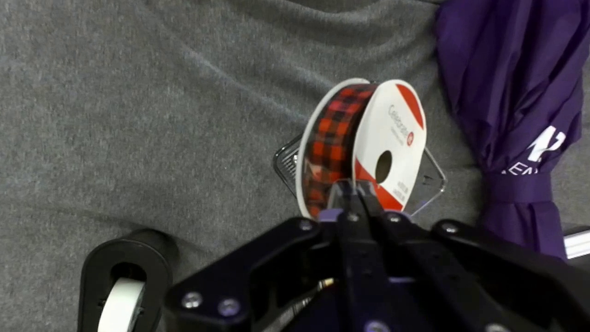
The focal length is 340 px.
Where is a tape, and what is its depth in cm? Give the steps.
Location: (120, 314)
Opposite edges: (105, 302), (138, 312)
Span in pixels = √((138 − 105)² + (312 − 302)²) = 34 px
Actual span ≈ 2.4 cm
Distance = focal length × actual span / span in pixels = 340 × 2.4 / 34 = 24.0 cm
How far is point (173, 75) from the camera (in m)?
0.295
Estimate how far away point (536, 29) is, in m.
0.280
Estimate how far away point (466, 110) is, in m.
0.313
